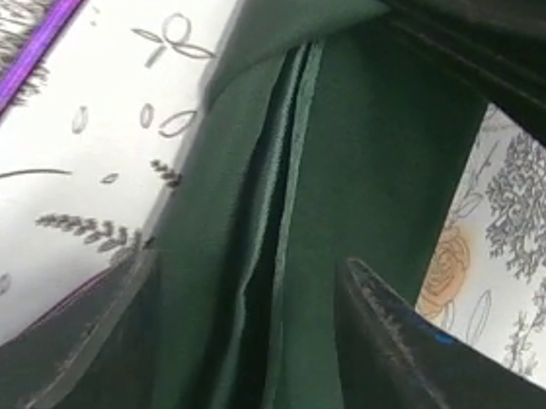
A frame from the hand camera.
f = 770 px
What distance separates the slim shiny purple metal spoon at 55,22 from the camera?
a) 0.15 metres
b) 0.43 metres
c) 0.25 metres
a

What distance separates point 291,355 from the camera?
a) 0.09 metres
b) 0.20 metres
b

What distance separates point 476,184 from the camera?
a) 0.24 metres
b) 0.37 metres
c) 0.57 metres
a

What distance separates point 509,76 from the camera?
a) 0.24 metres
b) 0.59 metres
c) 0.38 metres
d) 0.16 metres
d

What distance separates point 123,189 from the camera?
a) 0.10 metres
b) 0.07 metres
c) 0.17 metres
c

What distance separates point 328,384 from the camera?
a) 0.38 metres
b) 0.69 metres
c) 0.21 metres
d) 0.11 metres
c

